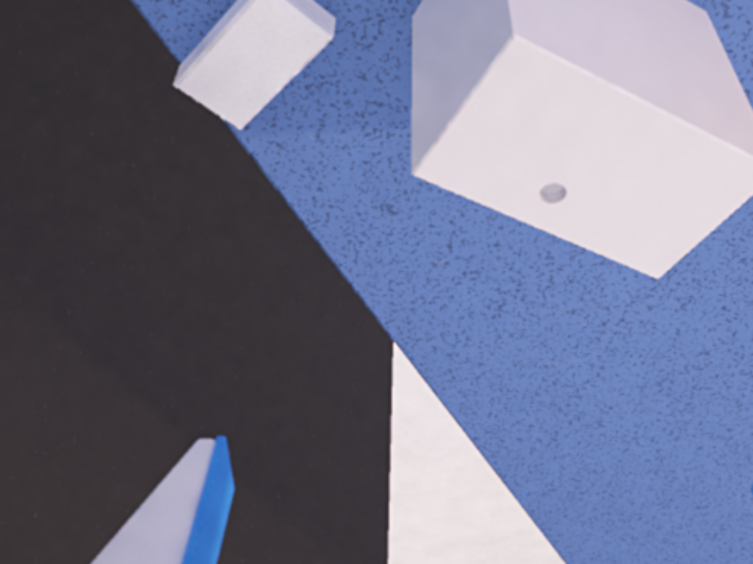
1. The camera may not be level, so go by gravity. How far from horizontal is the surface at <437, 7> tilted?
90°
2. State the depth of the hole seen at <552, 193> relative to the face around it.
0.3 centimetres
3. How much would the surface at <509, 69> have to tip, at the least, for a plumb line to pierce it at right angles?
0°
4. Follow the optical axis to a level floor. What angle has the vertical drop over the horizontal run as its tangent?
42°
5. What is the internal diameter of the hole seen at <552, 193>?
0.6 centimetres
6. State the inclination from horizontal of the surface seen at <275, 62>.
0°
